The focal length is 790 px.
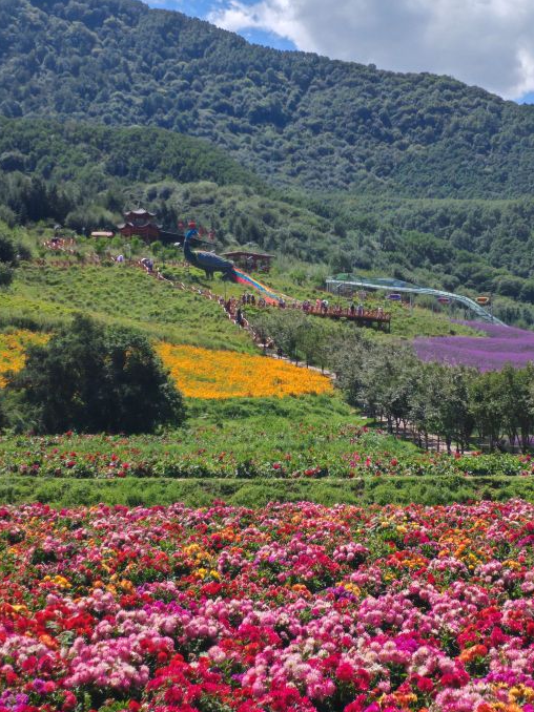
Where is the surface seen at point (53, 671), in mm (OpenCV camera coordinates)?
(-2103, 3108, 8039)

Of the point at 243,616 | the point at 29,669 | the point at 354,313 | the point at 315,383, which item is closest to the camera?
the point at 29,669

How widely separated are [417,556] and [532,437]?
936 inches

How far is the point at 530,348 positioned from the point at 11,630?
52.6 m

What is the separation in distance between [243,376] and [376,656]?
3203 cm

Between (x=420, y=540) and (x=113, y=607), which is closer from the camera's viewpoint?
(x=113, y=607)

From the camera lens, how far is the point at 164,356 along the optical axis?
139 feet

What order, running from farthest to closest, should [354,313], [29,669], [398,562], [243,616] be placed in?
[354,313], [398,562], [243,616], [29,669]

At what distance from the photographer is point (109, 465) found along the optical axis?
20.6m

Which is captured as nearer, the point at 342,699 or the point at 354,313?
the point at 342,699

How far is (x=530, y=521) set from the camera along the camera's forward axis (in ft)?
44.6

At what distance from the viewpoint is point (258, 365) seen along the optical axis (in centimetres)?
4392

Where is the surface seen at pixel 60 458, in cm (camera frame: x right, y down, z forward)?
(-541, 268, 2110)

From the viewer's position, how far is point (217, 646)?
28.2 feet

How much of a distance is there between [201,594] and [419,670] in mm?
3539

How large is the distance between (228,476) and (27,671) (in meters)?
12.4

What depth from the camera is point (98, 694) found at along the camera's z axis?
7980mm

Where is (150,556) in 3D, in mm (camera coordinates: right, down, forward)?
(-1730, 2988, 12050)

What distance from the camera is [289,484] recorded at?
1923cm

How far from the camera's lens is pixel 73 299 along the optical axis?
2591 inches

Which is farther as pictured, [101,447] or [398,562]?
[101,447]

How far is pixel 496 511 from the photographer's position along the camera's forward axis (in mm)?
14778

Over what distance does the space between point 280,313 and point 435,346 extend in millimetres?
11885
